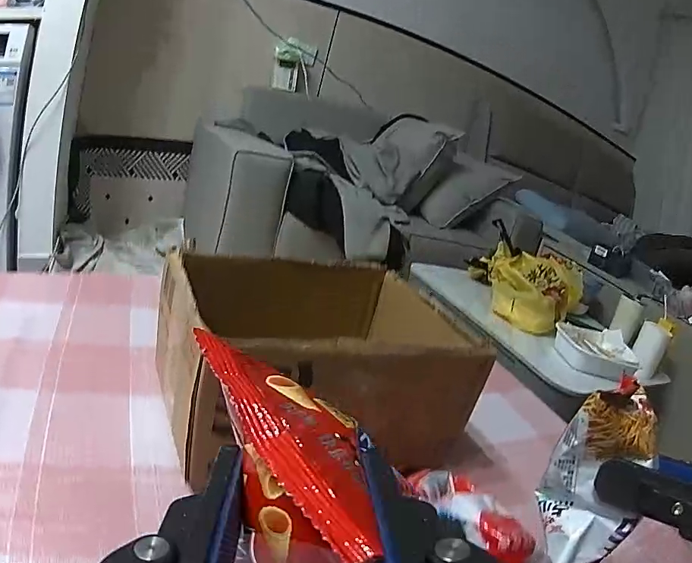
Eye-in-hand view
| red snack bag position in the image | column 297, row 471 |
